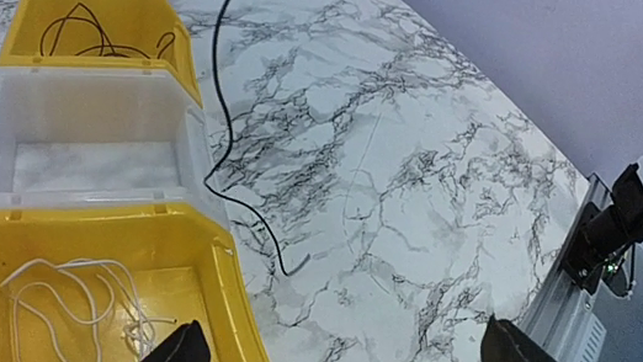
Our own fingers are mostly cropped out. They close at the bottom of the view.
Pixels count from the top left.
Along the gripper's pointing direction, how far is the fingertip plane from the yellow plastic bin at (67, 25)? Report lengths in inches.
10.7 inches
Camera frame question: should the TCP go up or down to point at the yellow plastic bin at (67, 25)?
up
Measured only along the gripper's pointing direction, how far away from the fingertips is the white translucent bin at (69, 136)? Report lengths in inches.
7.8 inches
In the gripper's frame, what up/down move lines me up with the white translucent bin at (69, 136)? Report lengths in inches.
down by 1.4 inches
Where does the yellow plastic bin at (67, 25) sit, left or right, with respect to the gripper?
left
